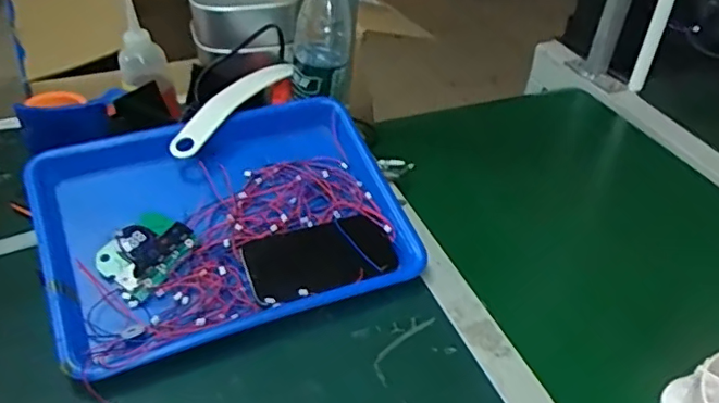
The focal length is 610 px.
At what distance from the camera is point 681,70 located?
35.78 inches

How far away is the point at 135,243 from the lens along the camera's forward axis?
0.575m

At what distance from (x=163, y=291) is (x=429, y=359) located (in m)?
0.245

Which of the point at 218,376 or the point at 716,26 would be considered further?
the point at 716,26

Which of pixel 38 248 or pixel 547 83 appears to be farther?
pixel 547 83

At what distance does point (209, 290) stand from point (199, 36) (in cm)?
36.7

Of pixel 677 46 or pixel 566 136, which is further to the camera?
pixel 566 136

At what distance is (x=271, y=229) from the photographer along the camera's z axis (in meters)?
0.604

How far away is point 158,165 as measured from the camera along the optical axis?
2.101 feet

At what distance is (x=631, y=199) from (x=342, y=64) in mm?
585

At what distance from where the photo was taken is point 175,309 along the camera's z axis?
21.60 inches

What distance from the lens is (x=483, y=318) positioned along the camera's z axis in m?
0.570

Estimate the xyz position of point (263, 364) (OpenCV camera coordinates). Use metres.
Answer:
(-0.081, 0.139, 0.518)

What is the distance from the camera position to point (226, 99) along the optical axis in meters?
0.665

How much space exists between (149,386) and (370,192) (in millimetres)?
286

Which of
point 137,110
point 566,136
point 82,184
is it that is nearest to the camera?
point 82,184

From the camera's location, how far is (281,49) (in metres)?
0.764

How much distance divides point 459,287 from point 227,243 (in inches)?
8.99

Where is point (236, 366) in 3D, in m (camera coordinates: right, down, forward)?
(-0.104, 0.140, 0.515)

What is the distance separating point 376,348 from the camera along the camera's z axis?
538 millimetres

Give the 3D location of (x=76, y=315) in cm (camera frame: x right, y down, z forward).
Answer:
(-23.9, 9.7, 51.8)

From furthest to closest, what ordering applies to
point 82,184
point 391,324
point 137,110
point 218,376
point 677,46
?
point 677,46, point 137,110, point 82,184, point 391,324, point 218,376

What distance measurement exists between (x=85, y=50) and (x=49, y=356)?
80.7cm
